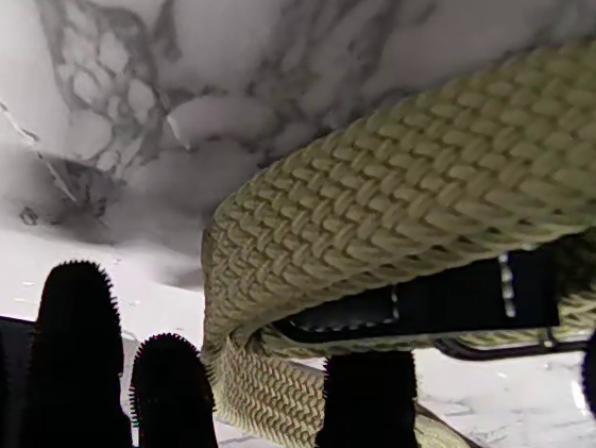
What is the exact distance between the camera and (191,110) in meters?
0.12

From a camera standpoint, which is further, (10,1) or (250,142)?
(250,142)

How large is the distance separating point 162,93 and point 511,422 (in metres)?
0.30

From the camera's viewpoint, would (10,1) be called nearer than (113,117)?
Yes

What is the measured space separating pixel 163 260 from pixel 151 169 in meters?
0.04

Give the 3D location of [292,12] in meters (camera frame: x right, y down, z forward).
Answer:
(-0.002, -0.034, 0.100)

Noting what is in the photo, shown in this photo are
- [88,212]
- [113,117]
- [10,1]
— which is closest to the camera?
[10,1]

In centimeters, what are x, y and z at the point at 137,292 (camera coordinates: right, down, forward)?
(-5.1, 2.1, 17.7)

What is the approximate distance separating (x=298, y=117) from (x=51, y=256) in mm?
84

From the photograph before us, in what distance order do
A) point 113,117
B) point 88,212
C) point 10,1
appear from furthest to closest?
1. point 88,212
2. point 113,117
3. point 10,1

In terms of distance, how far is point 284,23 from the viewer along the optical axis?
4.00 inches

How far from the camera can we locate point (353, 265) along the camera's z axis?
9.5cm

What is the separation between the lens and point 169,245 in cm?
15.6

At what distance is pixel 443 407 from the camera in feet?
1.00

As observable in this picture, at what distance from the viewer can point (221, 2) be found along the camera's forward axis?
96 mm

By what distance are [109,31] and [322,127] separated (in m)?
0.05

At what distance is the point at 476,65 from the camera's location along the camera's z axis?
4.31 inches

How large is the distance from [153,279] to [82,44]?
87 mm

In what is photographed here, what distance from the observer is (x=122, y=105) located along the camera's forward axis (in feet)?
0.37

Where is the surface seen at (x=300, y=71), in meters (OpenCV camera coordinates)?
(0.000, -0.027, 0.110)

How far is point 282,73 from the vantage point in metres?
0.11
